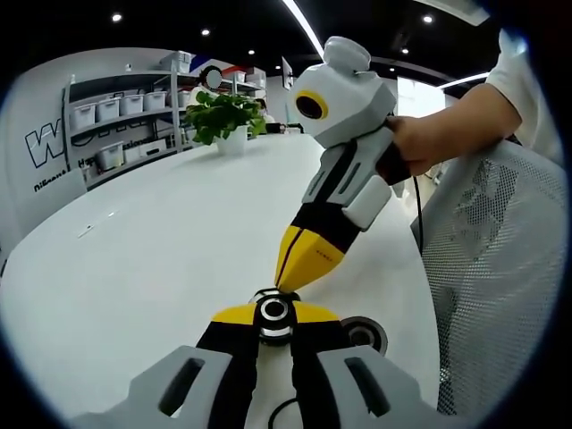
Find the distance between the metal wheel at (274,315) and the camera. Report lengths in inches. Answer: ~5 in.
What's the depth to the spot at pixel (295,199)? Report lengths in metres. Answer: ~0.33 m.
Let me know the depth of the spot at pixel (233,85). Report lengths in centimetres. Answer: ~281 cm.
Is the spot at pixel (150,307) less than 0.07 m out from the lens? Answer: No.
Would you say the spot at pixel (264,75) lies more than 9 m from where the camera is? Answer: No.
